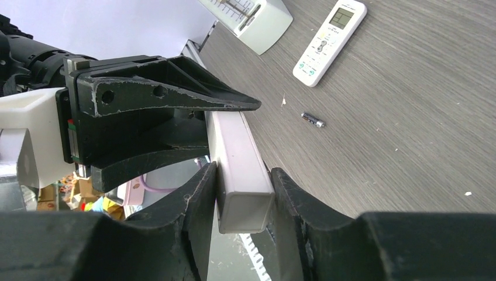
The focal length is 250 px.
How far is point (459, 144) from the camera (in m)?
0.268
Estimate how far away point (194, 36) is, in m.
0.708
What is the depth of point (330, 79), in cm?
38.5
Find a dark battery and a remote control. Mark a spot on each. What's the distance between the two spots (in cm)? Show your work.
Dark battery: pixel (310, 118), depth ≈ 39.2 cm
Remote control: pixel (338, 33), depth ≈ 36.2 cm
Gap across the image ≈ 12.4 cm
Depth gap = 39.2 - 36.2 = 3.0 cm
Total distance = √(gap across the image² + depth gap²) = √(12.4² + 3.0²) = 12.8 cm
